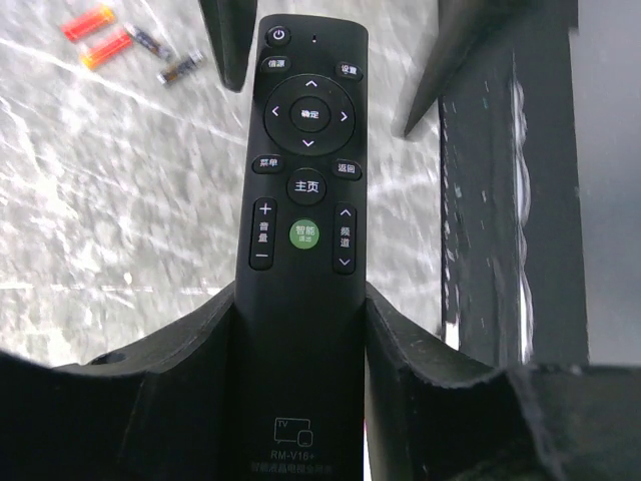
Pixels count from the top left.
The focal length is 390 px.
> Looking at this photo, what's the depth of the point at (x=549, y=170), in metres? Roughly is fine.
0.33 metres or so.
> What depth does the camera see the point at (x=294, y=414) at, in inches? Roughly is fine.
4 inches or so.
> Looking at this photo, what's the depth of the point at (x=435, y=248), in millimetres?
About 325 millimetres from the camera.
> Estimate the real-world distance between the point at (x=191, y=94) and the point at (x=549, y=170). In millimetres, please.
My estimate is 313 millimetres.
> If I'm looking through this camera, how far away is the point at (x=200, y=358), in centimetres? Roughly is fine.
The camera is 9 centimetres from the point at (x=200, y=358).
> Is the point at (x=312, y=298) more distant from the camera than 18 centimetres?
no
